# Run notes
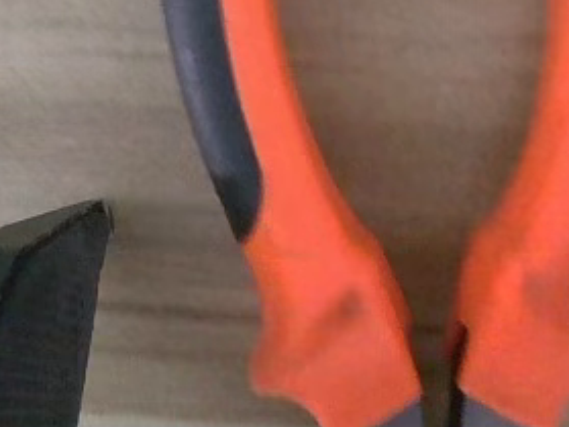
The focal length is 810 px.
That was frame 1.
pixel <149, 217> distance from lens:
107 millimeters
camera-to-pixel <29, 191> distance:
107 millimeters
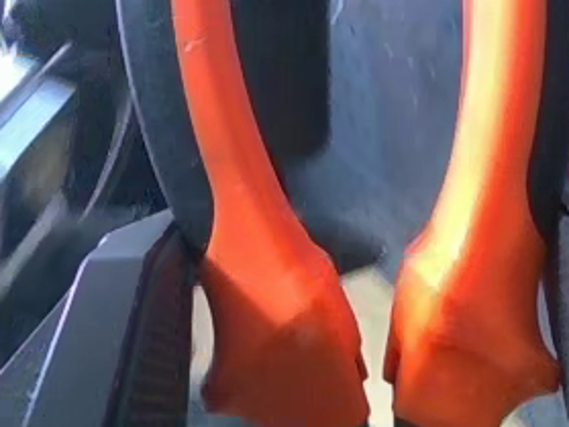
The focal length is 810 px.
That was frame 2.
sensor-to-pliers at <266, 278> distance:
90 millimeters
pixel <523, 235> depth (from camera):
88 millimeters
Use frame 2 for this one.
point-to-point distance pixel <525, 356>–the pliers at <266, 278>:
30 millimeters
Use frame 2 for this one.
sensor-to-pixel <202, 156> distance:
89 millimeters
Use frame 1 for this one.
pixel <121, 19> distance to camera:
101 millimeters
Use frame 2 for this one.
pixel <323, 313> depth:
91 millimeters
